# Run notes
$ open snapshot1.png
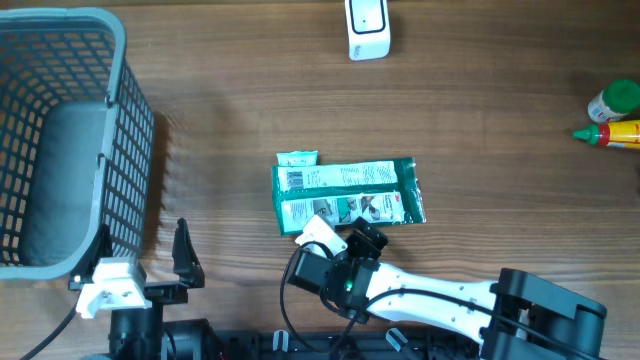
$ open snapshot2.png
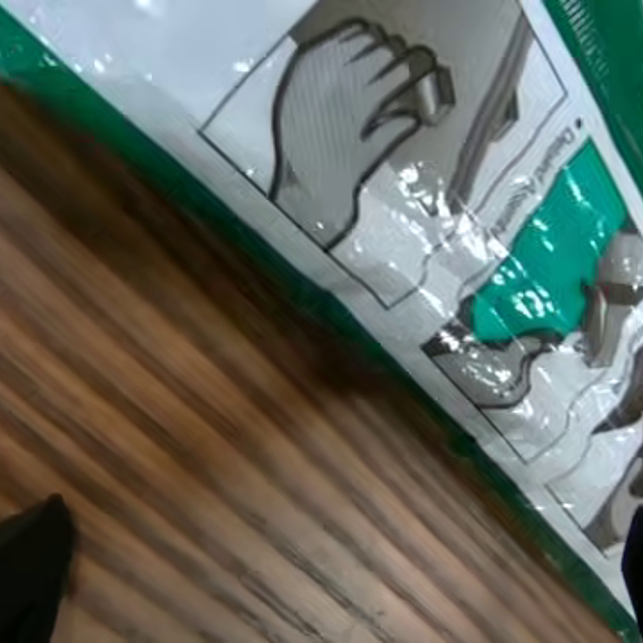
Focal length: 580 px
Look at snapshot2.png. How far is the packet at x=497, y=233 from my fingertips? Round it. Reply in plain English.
Roughly 6 centimetres.

